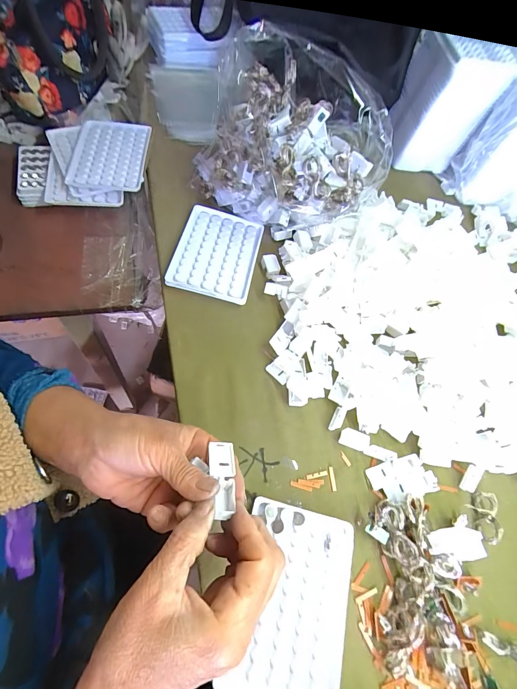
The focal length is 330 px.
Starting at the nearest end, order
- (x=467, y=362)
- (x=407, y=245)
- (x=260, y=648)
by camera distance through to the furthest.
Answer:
(x=260, y=648)
(x=467, y=362)
(x=407, y=245)

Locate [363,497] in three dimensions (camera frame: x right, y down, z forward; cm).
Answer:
(10.0, 14.7, 31.9)

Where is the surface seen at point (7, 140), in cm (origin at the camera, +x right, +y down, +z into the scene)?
(-36.6, -29.8, 48.4)

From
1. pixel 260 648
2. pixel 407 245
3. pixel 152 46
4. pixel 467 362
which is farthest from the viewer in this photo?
pixel 152 46

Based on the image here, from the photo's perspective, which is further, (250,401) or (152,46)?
(152,46)

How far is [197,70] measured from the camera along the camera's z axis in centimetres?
54.9

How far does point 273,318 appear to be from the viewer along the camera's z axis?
38.4cm

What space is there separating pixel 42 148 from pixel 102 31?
0.23m

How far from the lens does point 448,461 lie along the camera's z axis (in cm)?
34.4

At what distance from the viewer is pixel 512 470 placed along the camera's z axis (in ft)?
1.14

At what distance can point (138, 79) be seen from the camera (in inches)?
22.34

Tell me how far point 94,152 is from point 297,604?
1.900 ft

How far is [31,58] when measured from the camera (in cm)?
43.5

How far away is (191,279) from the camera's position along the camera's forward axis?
1.241 feet

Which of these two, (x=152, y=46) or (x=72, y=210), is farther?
(x=152, y=46)

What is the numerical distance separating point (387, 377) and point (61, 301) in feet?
1.26

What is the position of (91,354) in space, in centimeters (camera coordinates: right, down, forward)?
(-32.3, 2.0, 64.2)

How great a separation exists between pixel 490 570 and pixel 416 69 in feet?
2.20

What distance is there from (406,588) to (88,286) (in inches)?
18.00

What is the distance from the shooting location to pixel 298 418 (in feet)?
1.12

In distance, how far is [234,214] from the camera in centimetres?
43.4

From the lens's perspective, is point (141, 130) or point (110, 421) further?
point (141, 130)

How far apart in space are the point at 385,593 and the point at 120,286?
426mm
